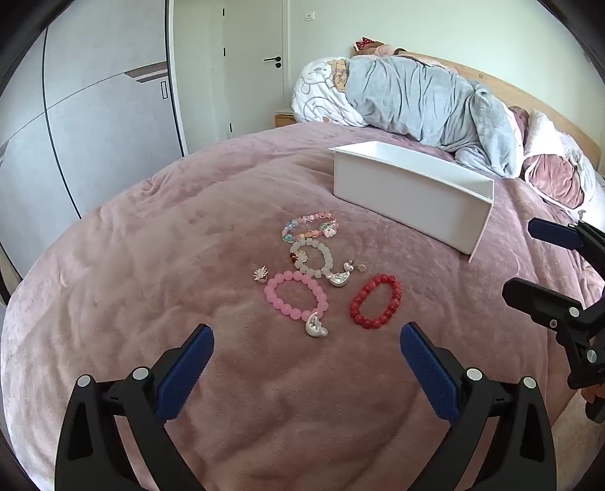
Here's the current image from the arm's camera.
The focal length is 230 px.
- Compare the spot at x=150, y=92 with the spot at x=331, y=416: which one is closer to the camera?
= spot at x=331, y=416
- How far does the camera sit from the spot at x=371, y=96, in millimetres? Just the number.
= 785
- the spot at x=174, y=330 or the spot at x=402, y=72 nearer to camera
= spot at x=174, y=330
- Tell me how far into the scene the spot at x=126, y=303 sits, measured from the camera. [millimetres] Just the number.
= 226
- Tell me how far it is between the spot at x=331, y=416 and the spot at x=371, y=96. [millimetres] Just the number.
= 1078
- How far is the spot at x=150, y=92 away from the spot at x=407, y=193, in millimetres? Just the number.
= 1712
